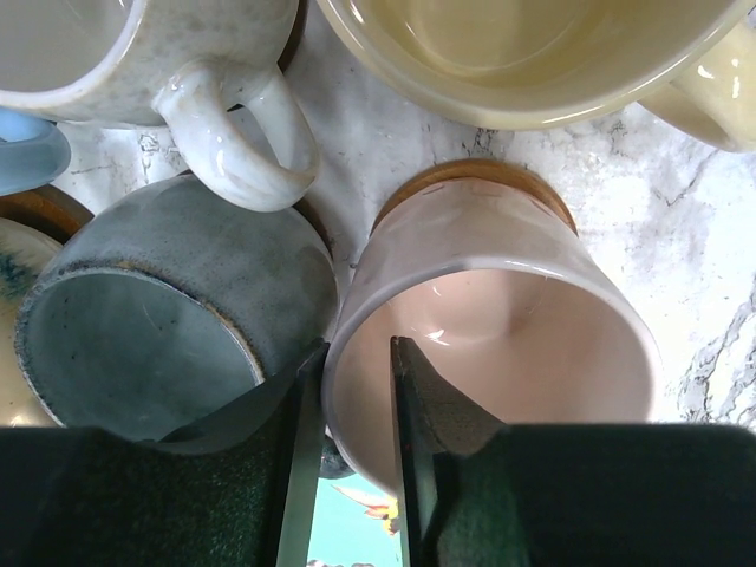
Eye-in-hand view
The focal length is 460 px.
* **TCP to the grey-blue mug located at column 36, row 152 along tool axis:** 5.7 centimeters
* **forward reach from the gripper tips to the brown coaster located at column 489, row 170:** 7.0 centimeters
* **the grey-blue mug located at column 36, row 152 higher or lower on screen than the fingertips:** higher
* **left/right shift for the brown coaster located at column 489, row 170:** 5.0 centimeters to the right
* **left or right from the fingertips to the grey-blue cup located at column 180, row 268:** left
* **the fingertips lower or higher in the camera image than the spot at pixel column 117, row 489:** higher
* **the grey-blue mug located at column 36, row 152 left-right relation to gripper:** left
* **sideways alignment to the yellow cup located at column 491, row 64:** 4.7 centimeters to the right
